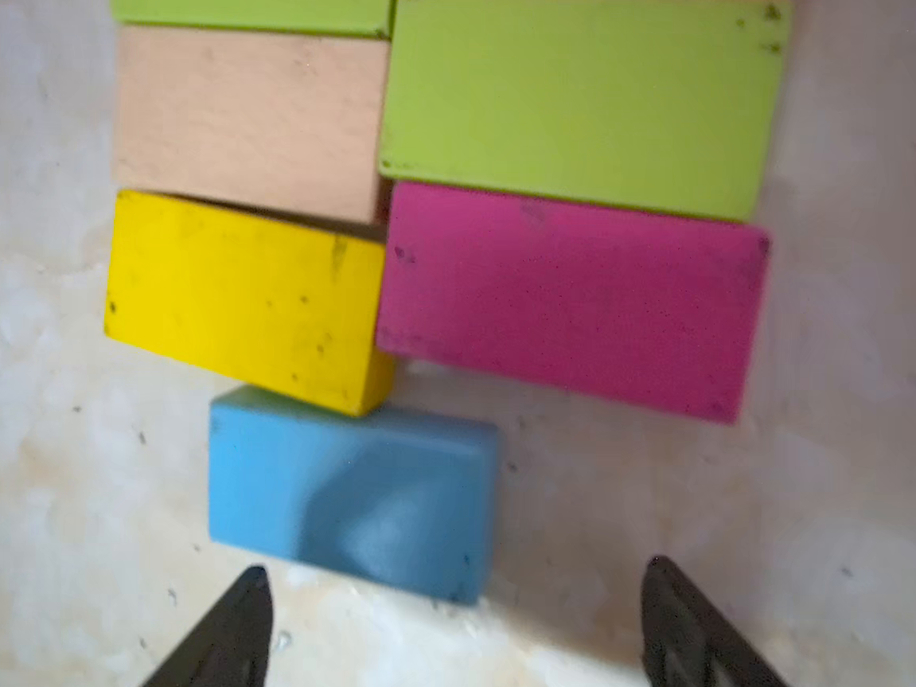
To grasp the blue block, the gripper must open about 1 inch.
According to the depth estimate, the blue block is 4 inches from the camera.
